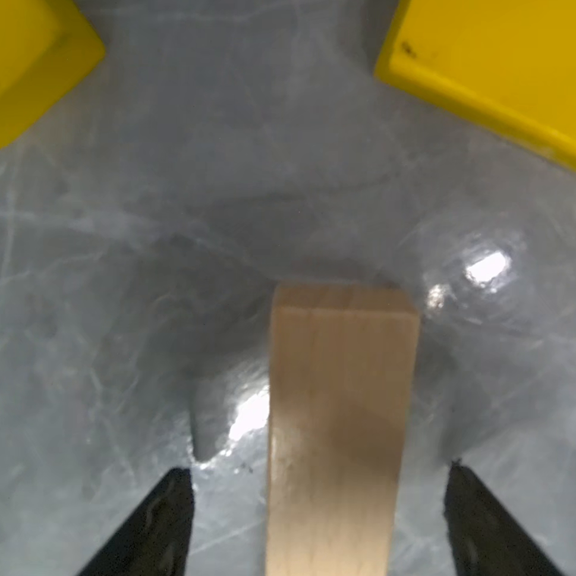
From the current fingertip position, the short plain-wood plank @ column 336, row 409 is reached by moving 0.7 cm to the right, 2.4 cm up and 0.0 cm forward.
